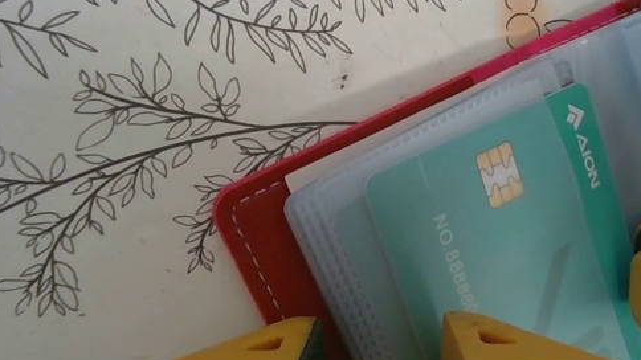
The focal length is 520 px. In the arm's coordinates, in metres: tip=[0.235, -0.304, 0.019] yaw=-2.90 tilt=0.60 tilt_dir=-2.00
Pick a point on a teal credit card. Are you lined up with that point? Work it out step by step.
Teal credit card: at (509, 225)
Going straight down, the gripper lands at: (381, 339)
Offset right in the picture ≈ 0.027 m
Offset up in the picture ≈ 0.019 m
Picture right, in the arm's axes = (cos(yaw), sin(yaw)) = (cos(-2.90), sin(-2.90)) = (-0.971, -0.239)
Picture up, in the arm's axes = (-sin(yaw), cos(yaw)) = (0.239, -0.971)
Move = offset right × picture right + offset up × picture up = 0.027 × (-0.971, -0.239) + 0.019 × (0.239, -0.971) = (-0.022, -0.025) m
Goal = tip + move = (0.235, -0.304) + (-0.022, -0.025) = (0.213, -0.329) m
Distance to move = √((-0.022)² + (-0.025)²) = 0.033 m
Lined up (within 0.02 m)? 0.033 ≥ 0.02, so no
